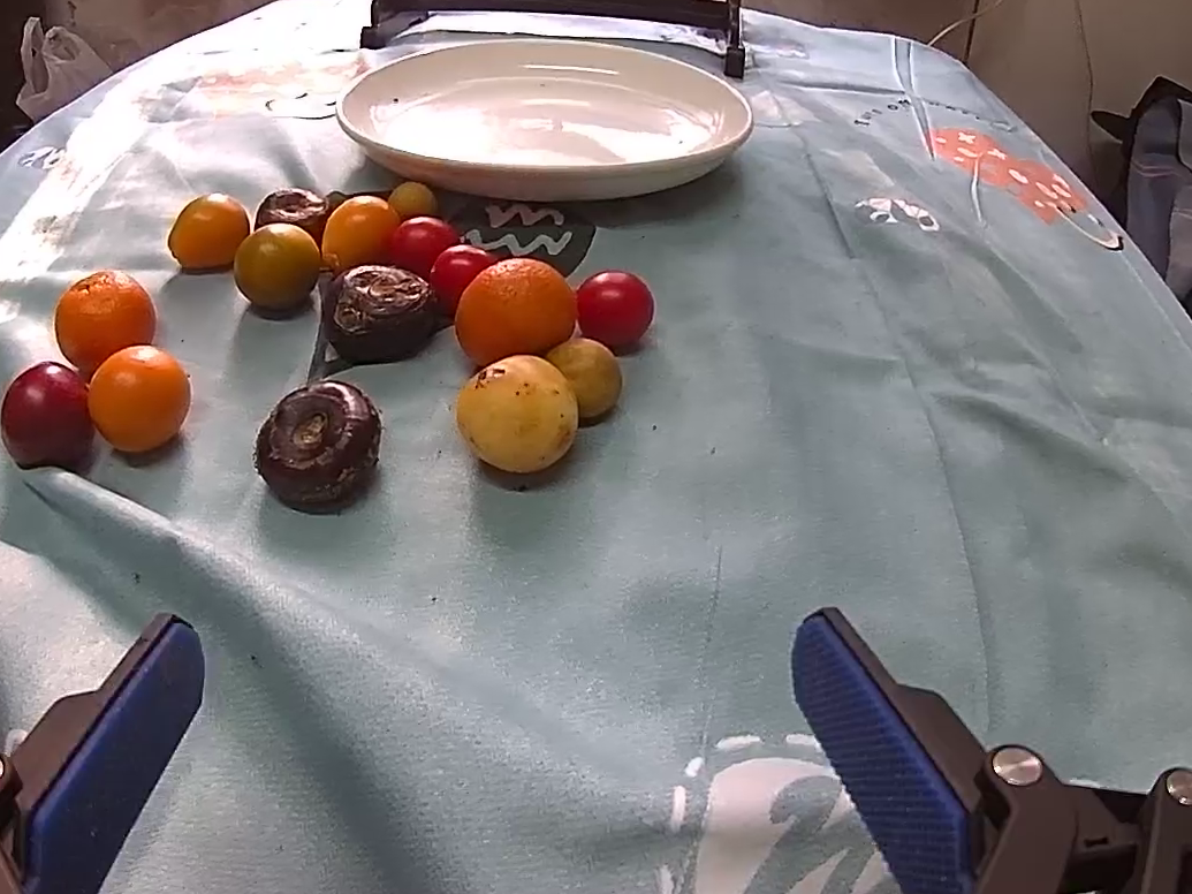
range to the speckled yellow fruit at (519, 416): 21.4 centimeters
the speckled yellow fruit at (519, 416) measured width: 3.6 centimeters
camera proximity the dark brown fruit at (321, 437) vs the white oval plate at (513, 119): The dark brown fruit
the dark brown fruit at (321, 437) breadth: 4.3 centimeters
